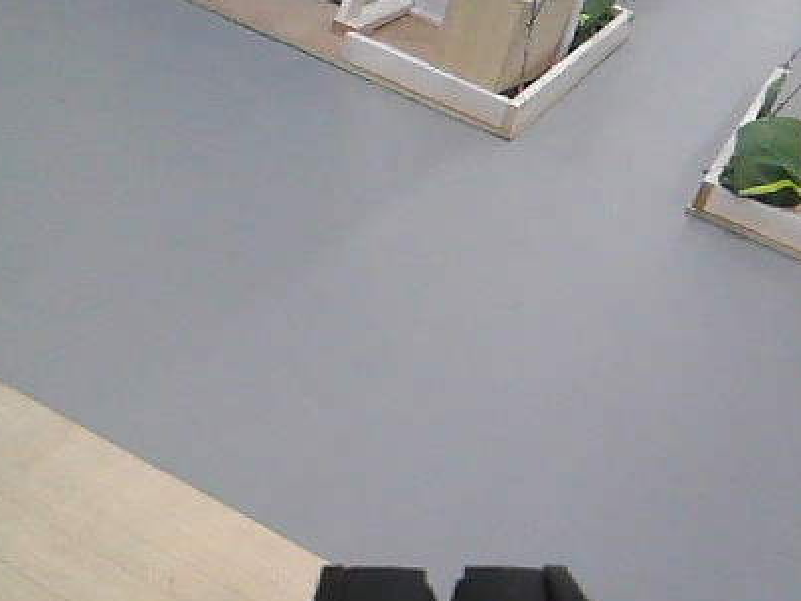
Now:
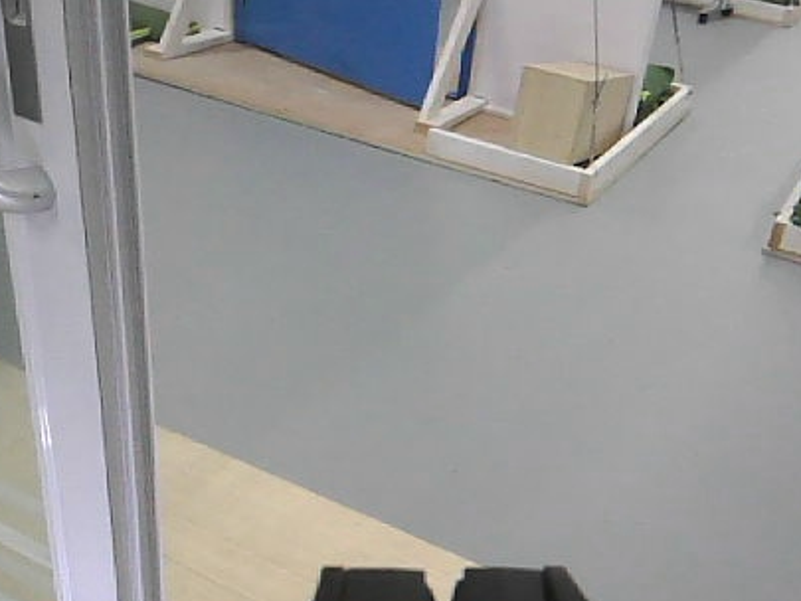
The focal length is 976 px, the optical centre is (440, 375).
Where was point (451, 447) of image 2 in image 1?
[334, 425]
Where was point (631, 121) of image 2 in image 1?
[566, 47]
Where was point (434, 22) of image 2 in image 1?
out of view
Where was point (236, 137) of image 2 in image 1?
[125, 15]
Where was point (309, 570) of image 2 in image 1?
[156, 575]
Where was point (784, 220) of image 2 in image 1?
[712, 180]
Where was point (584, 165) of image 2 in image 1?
[511, 94]
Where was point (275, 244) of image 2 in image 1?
[158, 155]
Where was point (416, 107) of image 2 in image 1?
[335, 1]
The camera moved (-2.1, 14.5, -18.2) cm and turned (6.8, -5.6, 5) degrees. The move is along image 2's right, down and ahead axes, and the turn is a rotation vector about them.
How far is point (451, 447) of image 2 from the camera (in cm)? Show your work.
Match in image 1: (334, 425)
Lens distortion: small
Corrected for the turn = (334, 425) rotated by (-6.8, 5.6, -5) degrees = (439, 547)
Parallax in y = 547 - 447 = 100 px
Pixels from centre = 547 - 375 = 172 px
Depth = (focal length × move down - pixels from centre × move ahead) / parallax = (976 × 14.5 - 172 × (-18.2)) / 100 = (14152 - (-3130.4)) / 100 = 17282.4 / 100 = 172.8 cm
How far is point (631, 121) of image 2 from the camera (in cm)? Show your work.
Match in image 1: (566, 47)
Lens distortion: small
Corrected for the turn = (566, 47) rotated by (-6.8, 5.6, -5) degrees = (635, 154)
Parallax in y = 154 - 121 = 33 px
Pixels from centre = 154 - 375 = -221 px
Depth = (focal length × move down - pixels from centre × move ahead) / parallax = (976 × 14.5 - (-221) × (-18.2)) / 33 = (14152 - 4022.2) / 33 = 10129.8 / 33 = 307.0 cm
